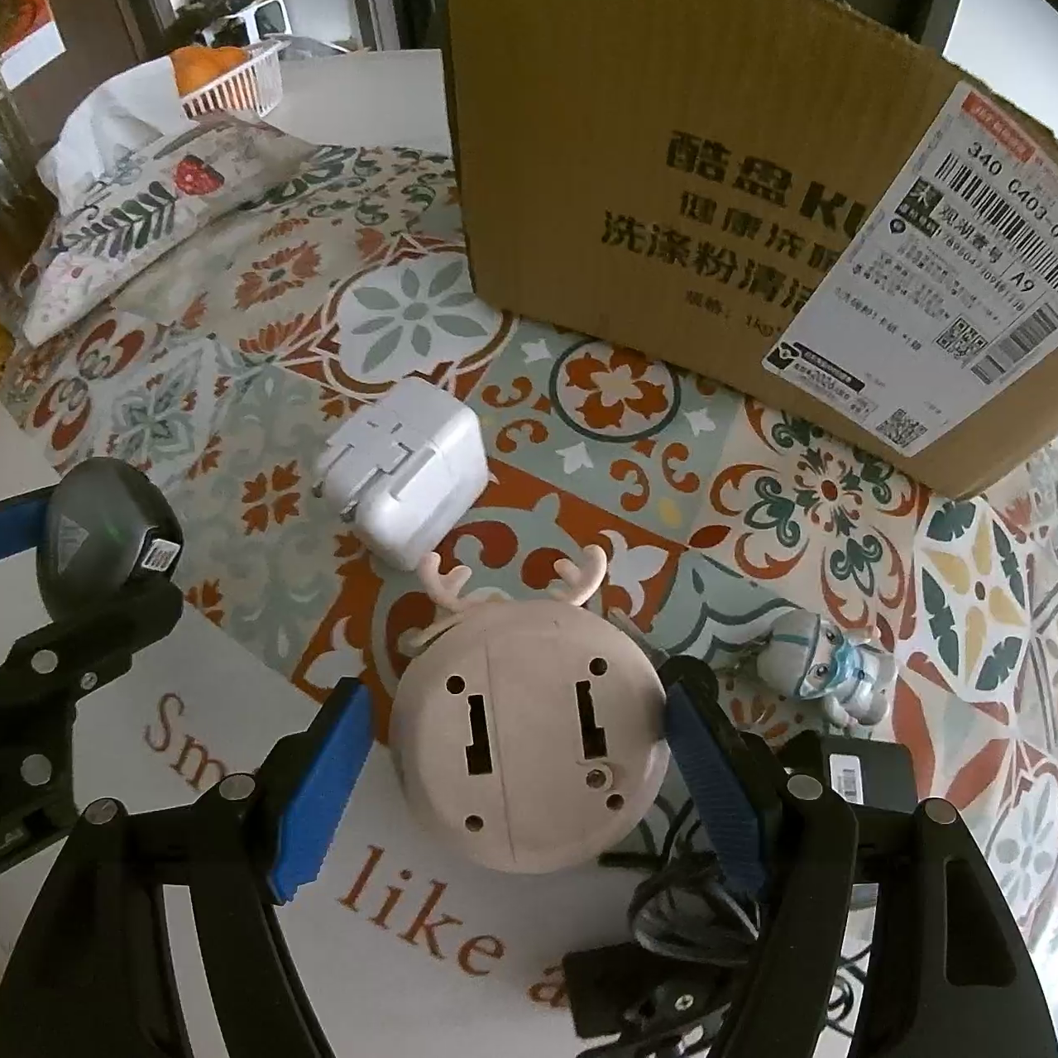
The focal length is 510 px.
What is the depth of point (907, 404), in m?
0.137
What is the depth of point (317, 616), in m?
0.159
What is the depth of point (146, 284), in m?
0.230
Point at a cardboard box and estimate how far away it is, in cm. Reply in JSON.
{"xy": [761, 207], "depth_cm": 10.5}
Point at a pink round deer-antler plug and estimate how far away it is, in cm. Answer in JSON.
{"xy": [529, 736], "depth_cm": 10.9}
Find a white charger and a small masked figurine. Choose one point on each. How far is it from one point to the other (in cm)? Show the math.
White charger: pixel (414, 471), depth ≈ 12.5 cm
Small masked figurine: pixel (835, 662), depth ≈ 12.3 cm
Gap in the image plane ≈ 12.8 cm
Depth gap = 12.5 - 12.3 = 0.2 cm
Straight-line distance = √(gap in the image plane² + depth gap²) = √(12.8² + 0.2²) = 12.8 cm
